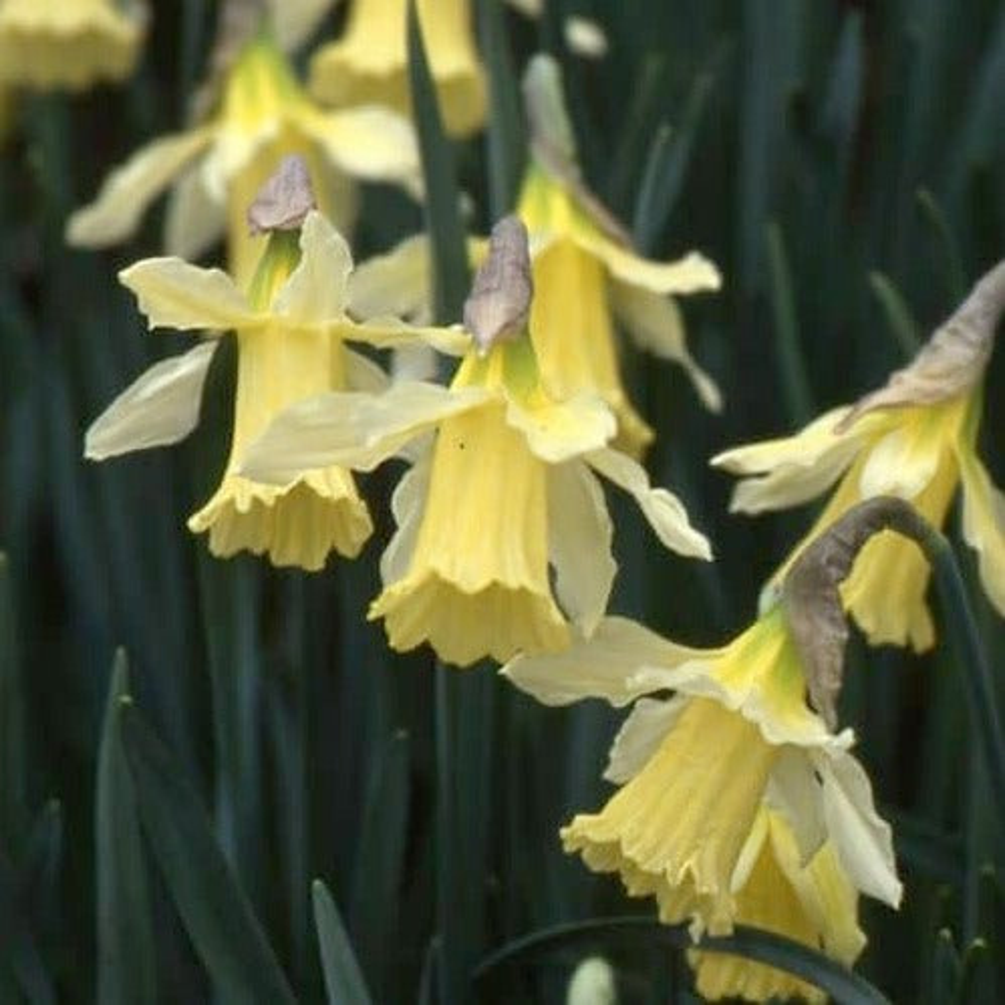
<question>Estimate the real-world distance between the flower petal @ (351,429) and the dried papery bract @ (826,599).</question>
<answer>7.0 cm</answer>
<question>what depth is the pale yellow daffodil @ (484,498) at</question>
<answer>50.7 cm</answer>
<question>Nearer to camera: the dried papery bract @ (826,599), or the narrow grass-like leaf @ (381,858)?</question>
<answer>the dried papery bract</answer>
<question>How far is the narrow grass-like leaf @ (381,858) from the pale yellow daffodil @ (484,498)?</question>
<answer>9.6 cm</answer>
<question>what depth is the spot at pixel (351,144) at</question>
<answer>71.5 cm</answer>
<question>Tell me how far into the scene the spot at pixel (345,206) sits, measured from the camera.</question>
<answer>74.4 cm</answer>
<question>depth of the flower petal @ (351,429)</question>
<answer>50.2 cm</answer>
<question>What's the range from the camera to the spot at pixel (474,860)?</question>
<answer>57.1 cm</answer>
